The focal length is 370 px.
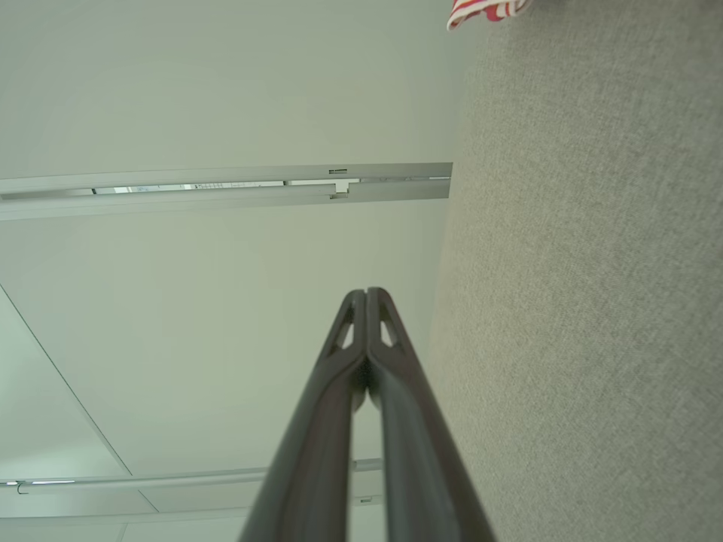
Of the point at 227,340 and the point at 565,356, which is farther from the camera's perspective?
the point at 227,340

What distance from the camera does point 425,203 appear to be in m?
0.754

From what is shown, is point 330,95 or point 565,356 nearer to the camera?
point 565,356

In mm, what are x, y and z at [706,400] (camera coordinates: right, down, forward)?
(118, 44, 125)

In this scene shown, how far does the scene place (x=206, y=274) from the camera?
801mm

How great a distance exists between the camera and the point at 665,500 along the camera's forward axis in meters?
0.141

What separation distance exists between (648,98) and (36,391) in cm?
134.6

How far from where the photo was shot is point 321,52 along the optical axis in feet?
1.967

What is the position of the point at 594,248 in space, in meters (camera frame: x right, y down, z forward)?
(0.109, -0.011, 0.174)

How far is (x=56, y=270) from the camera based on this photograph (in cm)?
77.6

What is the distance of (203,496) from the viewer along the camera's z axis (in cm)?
127.0

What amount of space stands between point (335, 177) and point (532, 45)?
515mm

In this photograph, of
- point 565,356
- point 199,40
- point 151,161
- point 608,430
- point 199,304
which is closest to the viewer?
point 608,430

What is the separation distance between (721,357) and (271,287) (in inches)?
30.69

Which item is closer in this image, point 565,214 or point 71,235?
point 565,214

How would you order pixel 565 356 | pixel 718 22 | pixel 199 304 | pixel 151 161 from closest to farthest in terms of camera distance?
pixel 718 22
pixel 565 356
pixel 151 161
pixel 199 304

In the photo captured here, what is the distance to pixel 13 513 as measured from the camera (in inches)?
49.83

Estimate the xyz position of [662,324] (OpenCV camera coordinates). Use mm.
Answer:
(115, 21, 141)

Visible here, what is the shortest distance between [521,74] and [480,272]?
14.5 cm

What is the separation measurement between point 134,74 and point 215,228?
294 mm

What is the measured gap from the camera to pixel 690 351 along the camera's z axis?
130mm

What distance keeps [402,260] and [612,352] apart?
65.8 cm

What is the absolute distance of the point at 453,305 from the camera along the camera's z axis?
0.385 meters
